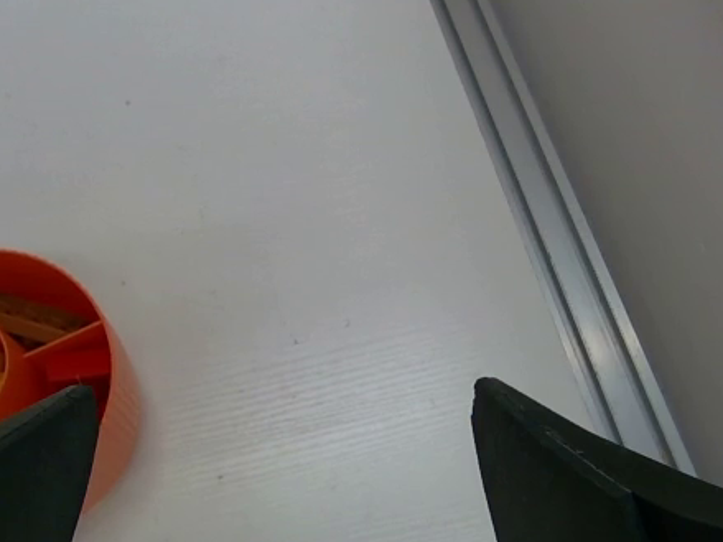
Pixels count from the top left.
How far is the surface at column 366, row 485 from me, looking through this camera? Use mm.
393 mm

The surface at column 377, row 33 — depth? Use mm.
555 mm

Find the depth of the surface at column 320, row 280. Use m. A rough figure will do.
0.45 m

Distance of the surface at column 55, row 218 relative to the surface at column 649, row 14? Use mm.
426 mm

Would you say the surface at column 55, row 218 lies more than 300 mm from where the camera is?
yes

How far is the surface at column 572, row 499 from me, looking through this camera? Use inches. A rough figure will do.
4 in

